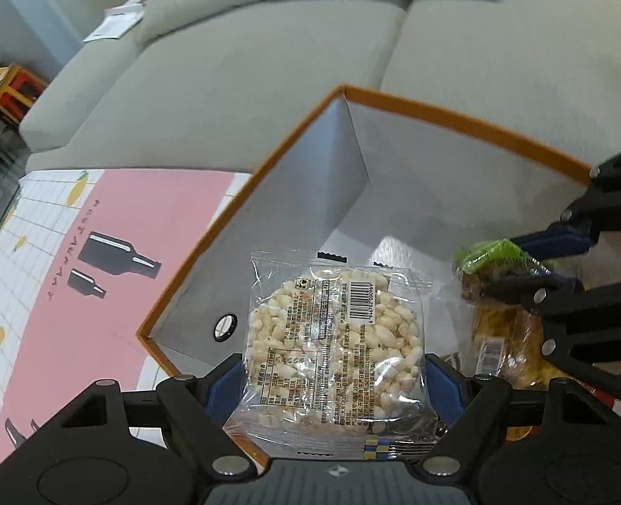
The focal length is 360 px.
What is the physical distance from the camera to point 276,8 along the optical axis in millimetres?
561

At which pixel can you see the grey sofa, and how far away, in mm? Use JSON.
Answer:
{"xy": [479, 51], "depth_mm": 355}

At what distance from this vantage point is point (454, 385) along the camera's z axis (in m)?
0.09

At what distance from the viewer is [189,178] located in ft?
1.33

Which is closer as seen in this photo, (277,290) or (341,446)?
(341,446)

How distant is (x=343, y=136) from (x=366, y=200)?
0.07 metres

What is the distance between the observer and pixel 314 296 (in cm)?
13.6

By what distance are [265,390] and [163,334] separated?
0.11 meters

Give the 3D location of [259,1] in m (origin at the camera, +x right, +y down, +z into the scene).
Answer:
(-0.115, -0.520, 0.605)

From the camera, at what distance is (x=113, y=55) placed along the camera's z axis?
764 millimetres

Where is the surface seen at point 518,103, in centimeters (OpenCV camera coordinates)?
(21.3, -16.0, 30.5)

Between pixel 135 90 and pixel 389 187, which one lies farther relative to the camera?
pixel 135 90

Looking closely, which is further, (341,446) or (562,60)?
(562,60)

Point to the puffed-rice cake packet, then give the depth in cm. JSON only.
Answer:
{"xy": [335, 339], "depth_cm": 12.6}

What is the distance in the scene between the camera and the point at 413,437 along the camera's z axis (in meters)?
0.11

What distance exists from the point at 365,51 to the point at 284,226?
314 mm

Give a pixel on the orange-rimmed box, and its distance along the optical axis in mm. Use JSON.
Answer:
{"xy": [455, 119], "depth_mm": 188}

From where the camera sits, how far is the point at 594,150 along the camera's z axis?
25.6 cm

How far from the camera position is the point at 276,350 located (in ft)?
0.42

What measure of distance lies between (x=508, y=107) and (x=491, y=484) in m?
0.37

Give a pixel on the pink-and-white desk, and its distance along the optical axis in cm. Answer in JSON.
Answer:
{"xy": [69, 291], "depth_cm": 39.8}
